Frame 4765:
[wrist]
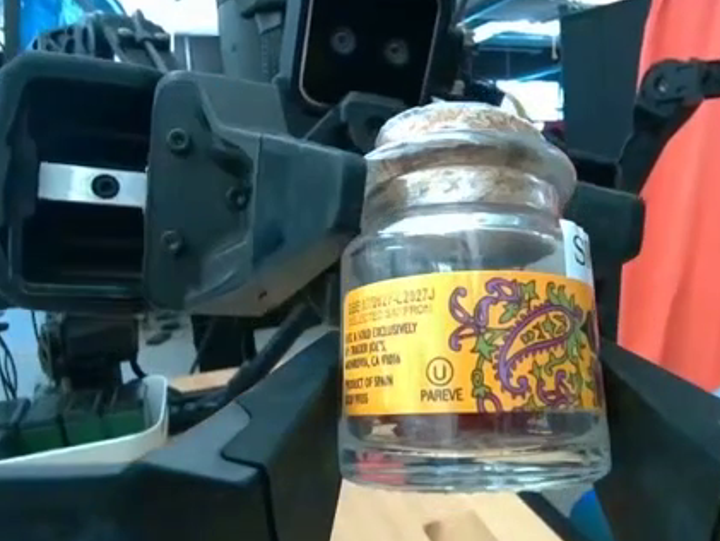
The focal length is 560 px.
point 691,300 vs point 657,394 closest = point 657,394
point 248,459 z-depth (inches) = 2.5
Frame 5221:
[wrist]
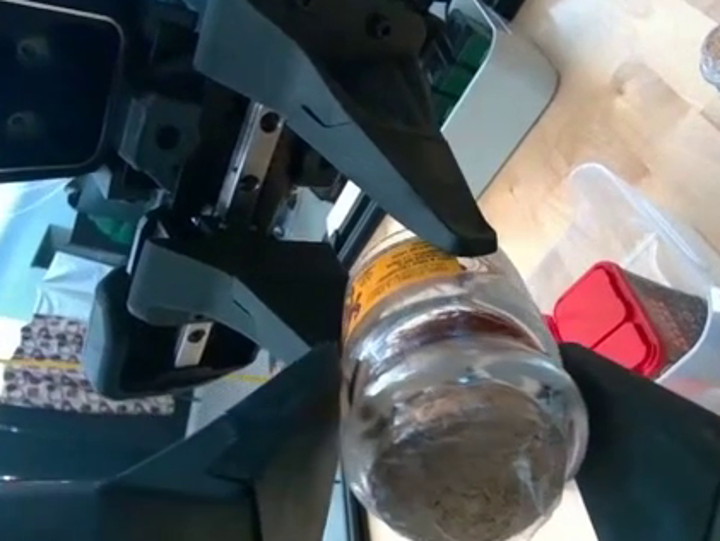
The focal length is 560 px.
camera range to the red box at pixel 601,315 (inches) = 10.5
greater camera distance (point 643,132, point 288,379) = point 643,132
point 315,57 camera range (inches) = 4.9
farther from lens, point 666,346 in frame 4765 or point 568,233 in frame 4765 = point 666,346 in frame 4765
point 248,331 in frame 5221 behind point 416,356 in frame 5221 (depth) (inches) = 2.7
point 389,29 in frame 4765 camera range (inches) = 7.2
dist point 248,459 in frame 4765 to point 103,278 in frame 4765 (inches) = 4.3
